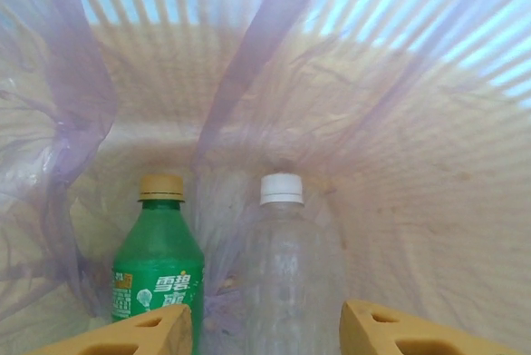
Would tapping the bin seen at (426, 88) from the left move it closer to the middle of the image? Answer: no
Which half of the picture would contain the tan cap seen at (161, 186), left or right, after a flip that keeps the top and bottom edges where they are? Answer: right
